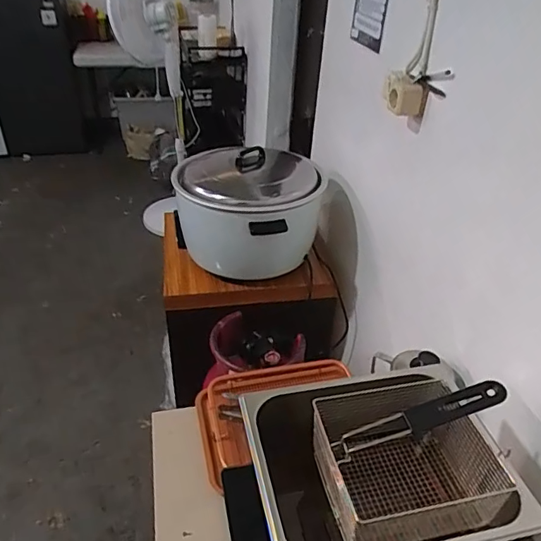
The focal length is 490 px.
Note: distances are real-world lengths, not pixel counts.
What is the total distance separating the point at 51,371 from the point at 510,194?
1.716 meters

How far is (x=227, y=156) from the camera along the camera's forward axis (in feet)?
4.754

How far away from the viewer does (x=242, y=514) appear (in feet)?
2.617

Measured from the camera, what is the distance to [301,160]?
5.060 feet

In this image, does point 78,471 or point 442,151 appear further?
point 78,471

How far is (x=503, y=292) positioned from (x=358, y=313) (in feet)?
1.621

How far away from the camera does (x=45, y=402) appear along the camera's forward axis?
1771 millimetres

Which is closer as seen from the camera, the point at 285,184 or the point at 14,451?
the point at 285,184

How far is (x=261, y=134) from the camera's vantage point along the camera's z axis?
2.658 m

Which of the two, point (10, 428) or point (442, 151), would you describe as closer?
point (442, 151)

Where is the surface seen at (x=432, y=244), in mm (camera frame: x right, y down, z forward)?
(405, -64, 1233)

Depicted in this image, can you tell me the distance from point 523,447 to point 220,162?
103.6cm

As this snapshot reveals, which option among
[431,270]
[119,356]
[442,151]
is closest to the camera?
[442,151]

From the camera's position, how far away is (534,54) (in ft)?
2.860

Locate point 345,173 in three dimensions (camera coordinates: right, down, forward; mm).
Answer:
(217, -282, 1433)

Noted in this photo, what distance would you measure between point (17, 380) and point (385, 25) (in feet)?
5.658

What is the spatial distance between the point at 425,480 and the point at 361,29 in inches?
40.56

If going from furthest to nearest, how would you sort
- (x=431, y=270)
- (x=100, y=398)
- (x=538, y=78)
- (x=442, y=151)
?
(x=100, y=398), (x=431, y=270), (x=442, y=151), (x=538, y=78)

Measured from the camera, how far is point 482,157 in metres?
1.020

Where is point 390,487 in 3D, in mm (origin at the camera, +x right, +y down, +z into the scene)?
(193, 348, 792)

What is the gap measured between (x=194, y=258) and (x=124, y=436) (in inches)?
26.39

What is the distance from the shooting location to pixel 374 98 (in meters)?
1.345

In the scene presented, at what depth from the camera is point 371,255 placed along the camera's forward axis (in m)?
1.412
